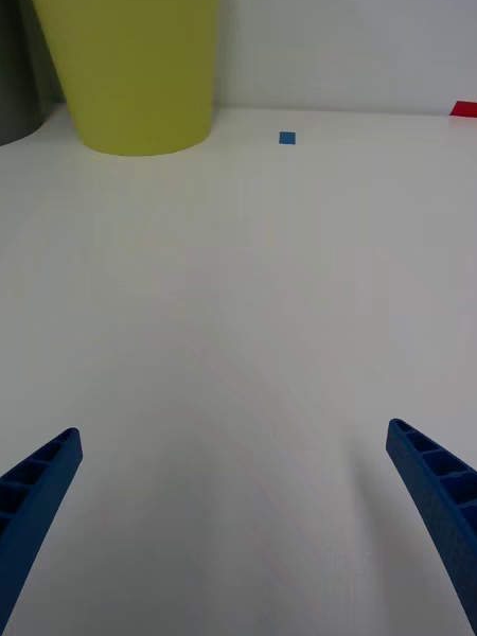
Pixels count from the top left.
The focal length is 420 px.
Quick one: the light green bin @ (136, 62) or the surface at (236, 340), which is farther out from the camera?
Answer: light green bin @ (136, 62)
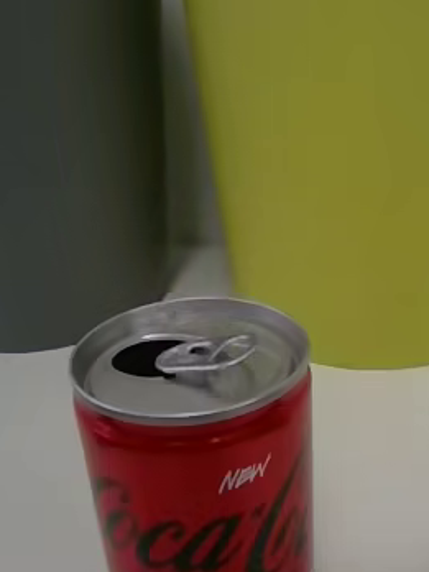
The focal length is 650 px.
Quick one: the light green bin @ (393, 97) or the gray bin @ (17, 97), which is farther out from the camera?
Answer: gray bin
